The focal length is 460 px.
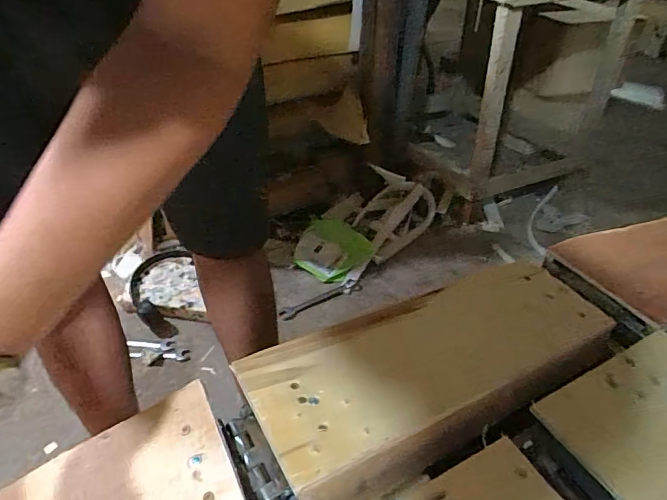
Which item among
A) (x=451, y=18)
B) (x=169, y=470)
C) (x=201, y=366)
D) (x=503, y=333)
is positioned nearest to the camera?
(x=169, y=470)

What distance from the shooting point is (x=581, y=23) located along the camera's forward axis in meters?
1.678

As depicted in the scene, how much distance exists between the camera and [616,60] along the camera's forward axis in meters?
1.521

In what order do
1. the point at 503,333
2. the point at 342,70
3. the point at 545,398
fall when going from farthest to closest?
the point at 342,70 > the point at 503,333 > the point at 545,398

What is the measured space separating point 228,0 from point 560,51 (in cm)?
182.7

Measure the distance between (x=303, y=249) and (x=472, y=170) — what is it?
0.606m

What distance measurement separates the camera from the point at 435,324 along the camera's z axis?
649 mm

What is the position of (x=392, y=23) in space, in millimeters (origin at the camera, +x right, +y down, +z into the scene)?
(155, -593, 1215)

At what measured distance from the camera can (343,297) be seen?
1.194 m

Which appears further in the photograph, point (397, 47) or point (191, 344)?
point (397, 47)

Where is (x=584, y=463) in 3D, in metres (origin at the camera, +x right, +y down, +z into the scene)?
(0.232, 0.197, 0.430)

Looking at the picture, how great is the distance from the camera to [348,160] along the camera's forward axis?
139.0 centimetres

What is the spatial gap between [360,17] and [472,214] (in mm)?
640

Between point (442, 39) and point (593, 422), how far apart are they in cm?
182.1

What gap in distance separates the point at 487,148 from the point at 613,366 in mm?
1006

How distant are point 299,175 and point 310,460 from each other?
3.477 ft

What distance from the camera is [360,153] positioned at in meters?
1.413

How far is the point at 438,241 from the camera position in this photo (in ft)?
4.472

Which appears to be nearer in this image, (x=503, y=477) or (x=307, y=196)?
(x=503, y=477)

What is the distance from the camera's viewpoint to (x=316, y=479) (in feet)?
1.196

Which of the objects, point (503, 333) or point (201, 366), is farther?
point (201, 366)

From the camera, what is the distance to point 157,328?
1.085 meters

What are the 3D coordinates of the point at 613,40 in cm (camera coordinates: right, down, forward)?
(91.4, -68.2, 151.6)
